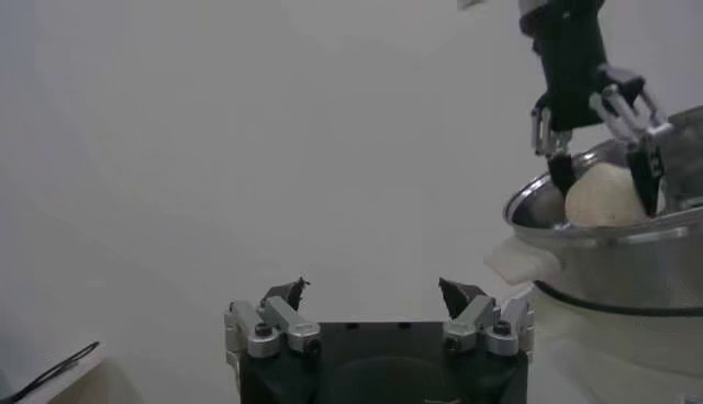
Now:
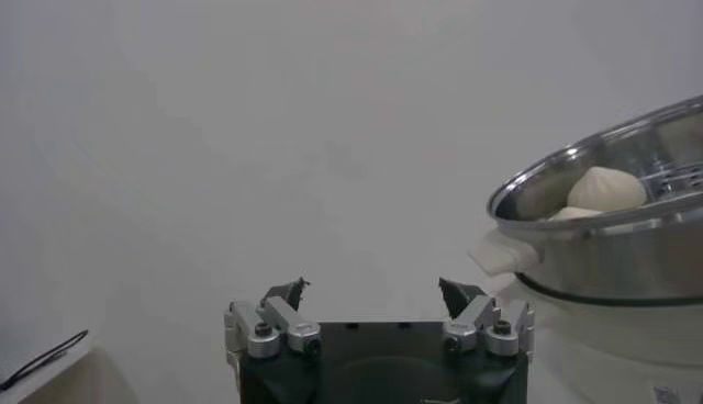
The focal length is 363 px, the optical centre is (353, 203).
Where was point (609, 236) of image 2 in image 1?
[633, 245]
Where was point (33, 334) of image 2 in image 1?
[44, 344]
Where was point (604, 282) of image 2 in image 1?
[629, 291]
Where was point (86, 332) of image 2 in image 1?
[97, 343]
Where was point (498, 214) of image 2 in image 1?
[514, 221]
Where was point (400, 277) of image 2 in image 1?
[411, 284]
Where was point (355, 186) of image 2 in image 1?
[365, 193]
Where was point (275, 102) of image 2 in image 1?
[285, 111]
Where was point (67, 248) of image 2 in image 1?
[79, 258]
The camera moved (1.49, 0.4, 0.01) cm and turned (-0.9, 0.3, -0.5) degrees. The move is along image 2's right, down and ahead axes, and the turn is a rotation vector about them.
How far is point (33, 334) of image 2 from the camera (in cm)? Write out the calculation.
In image 1: (44, 344)
Lens distortion: small
Corrected for the turn = (44, 344) rotated by (0.9, -0.3, 0.5) degrees = (41, 335)
Shift in x = 41 - 33 = 8 px, too small to triangulate
Depth by eye: about 65.1 cm
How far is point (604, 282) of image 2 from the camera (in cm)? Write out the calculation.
In image 1: (629, 291)
Lens distortion: small
Corrected for the turn = (629, 291) rotated by (0.9, -0.3, 0.5) degrees = (624, 287)
Shift in x = 624 - 604 = 20 px
Pixels from centre = 624 - 353 = 271 px
Depth = (focal length * move right - pixels from centre * move ahead) / shift = (363 * 1.49 - 271 * 0.01) / 20 = (540.87 - 2.71) / 20 = 538.16 / 20 = 26.9 cm
